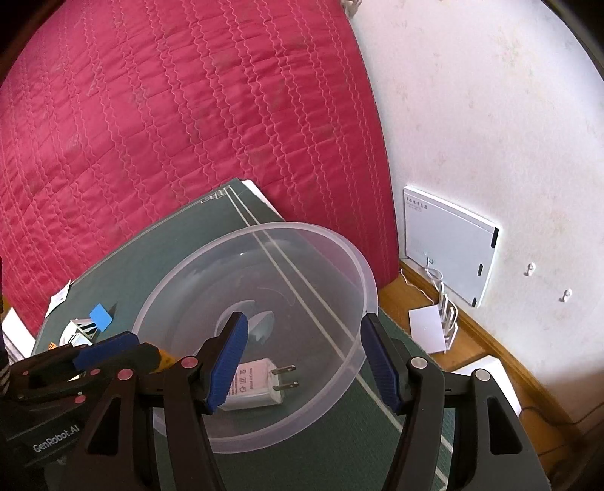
<question>For this image, determine the depth of the spot at 281,269.</question>
<answer>That's 24.2 centimeters.</answer>
<question>For this image, determine the depth of the spot at 402,283.</question>
<answer>That's 104.7 centimeters.</answer>
<question>For this image, determine the depth of the spot at 321,332.</question>
<answer>That's 17.2 centimeters.</answer>
<question>For this image, determine the depth of the spot at 357,137.</question>
<answer>That's 67.2 centimeters.</answer>
<question>For this image, determine the depth of the spot at 435,152.</question>
<answer>That's 56.4 centimeters.</answer>
<question>For this image, determine the depth of the spot at 122,304.</question>
<answer>That's 28.5 centimeters.</answer>
